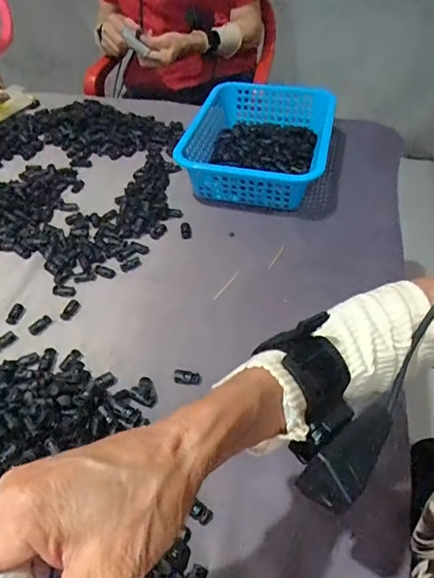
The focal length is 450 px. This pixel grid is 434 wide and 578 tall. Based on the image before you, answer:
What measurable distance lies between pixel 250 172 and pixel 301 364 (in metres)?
0.434

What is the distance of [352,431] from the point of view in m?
0.267

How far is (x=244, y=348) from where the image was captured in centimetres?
53.0

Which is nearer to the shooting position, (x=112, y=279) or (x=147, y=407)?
(x=147, y=407)

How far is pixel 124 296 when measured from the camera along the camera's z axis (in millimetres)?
586

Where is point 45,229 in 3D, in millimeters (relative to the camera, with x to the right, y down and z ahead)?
(-250, -87, 661)

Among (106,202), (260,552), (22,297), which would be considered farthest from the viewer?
(106,202)

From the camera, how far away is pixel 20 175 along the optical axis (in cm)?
77.6

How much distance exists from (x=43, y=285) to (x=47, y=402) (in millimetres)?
198

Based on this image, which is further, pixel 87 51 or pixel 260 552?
pixel 87 51

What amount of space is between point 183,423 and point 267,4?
3.660 feet

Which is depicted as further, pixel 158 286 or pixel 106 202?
pixel 106 202

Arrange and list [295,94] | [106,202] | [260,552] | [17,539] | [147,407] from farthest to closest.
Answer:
[295,94] → [106,202] → [147,407] → [260,552] → [17,539]

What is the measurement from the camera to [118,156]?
80.6cm

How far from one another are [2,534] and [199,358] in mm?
358

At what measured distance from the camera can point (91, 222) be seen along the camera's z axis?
0.679 meters

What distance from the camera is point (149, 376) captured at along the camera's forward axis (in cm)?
49.1

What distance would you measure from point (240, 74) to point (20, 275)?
79.5cm

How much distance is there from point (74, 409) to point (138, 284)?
21.0cm

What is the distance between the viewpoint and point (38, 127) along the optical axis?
86.1 cm

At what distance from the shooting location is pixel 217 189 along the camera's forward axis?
2.256ft

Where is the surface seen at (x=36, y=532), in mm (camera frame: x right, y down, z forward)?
(-65, 87, 163)

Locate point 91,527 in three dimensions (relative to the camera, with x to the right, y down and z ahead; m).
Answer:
(-0.046, 0.088, 0.167)
